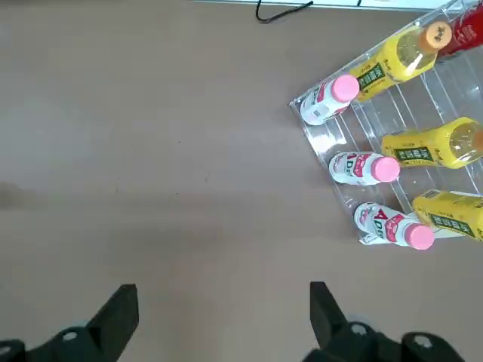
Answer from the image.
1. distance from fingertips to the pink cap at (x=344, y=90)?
378 millimeters
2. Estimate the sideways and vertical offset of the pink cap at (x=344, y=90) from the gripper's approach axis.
right: 161 millimeters and up: 158 millimeters
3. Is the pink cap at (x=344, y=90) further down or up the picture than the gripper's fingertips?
up
